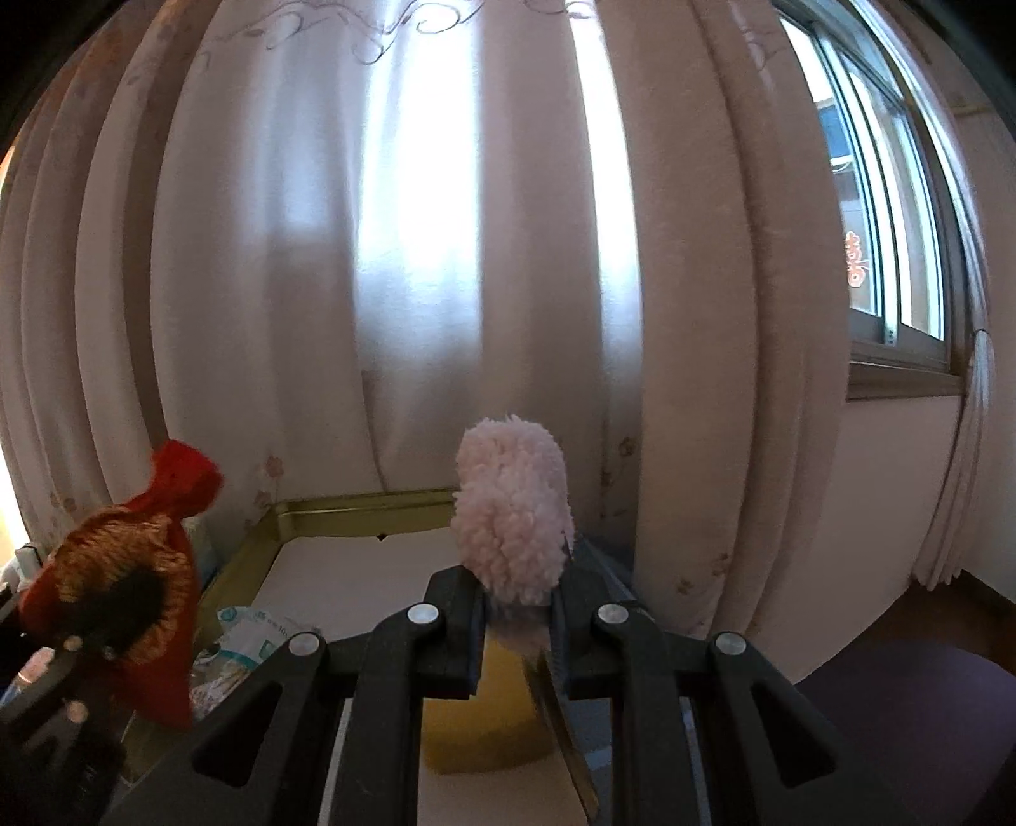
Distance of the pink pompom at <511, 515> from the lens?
~9.3 centimeters
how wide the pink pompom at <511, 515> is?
~3.2 centimeters
